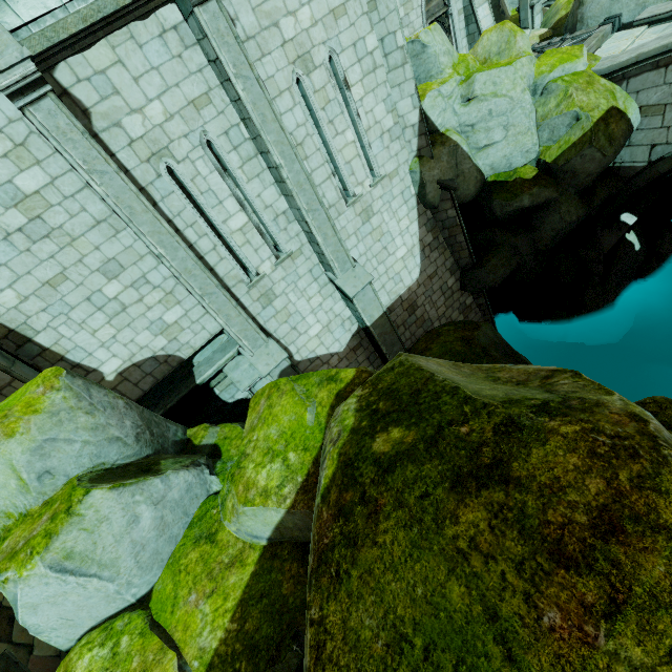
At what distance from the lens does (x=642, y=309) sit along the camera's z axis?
13.4 meters

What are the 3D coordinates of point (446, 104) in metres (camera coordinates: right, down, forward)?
(3.12, -6.51, 9.45)

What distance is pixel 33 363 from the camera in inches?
289

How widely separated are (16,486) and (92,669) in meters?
2.36

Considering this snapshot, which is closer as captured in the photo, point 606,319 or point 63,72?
point 63,72

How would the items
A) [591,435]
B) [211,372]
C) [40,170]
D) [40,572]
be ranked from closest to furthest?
[591,435] < [40,572] < [40,170] < [211,372]

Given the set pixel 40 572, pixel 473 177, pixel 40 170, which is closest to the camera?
pixel 40 572

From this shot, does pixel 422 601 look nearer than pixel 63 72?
Yes

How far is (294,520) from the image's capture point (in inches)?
161

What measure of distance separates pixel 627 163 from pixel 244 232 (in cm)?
1113

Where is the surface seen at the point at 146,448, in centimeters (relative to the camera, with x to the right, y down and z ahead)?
(-315, 188, 559)

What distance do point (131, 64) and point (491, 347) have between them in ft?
33.6

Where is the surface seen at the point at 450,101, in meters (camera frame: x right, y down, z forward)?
(3.23, -6.59, 9.44)

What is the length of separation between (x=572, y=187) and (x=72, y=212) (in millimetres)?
12429

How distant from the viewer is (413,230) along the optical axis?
10.5 metres

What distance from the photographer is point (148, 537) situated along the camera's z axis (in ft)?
15.2

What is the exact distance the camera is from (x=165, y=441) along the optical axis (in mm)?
6082

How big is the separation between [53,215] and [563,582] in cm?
911

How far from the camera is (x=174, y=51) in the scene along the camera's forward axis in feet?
19.6

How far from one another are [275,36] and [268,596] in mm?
9478

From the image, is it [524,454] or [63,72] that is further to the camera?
[63,72]

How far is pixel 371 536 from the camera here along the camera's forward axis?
2299mm

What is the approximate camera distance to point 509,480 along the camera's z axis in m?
2.09
